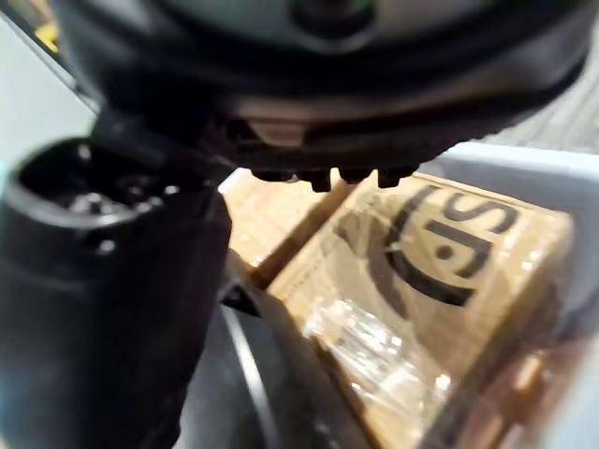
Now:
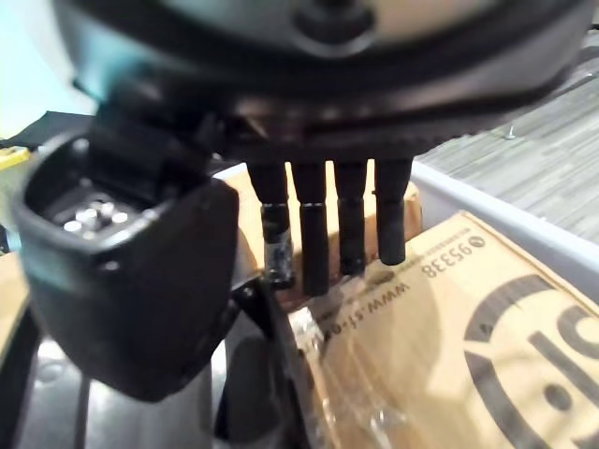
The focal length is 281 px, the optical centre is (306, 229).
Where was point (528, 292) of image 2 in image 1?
[475, 217]
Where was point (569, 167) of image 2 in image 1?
hidden
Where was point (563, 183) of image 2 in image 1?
hidden
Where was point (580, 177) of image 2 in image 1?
hidden
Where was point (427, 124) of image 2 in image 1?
on the gripper
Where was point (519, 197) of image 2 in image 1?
hidden
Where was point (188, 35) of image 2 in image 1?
on the gripper
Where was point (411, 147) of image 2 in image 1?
on the gripper
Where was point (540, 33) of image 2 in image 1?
on the gripper
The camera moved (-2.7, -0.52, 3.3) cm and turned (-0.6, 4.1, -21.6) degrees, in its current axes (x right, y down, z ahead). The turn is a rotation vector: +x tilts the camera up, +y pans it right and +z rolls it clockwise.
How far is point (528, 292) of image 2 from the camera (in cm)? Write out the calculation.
Match in image 1: (475, 217)
Lens distortion: small
Corrected for the turn = (475, 217) rotated by (0.6, -4.1, 21.6) degrees = (443, 272)
Parallax in x = 443 - 528 = -85 px
Pixels from centre = 443 - 306 = 137 px
Depth = (focal length * move right - pixels from centre * move ahead) / parallax = (281 * (-2.7) - 137 * 3.3) / (-85) = (-758.7 - 452.1) / (-85) = -1210.8 / (-85) = 14.2 cm
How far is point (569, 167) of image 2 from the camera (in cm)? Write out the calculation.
Match in image 1: hidden, so can't triangulate
Depth ~ 111.9 cm
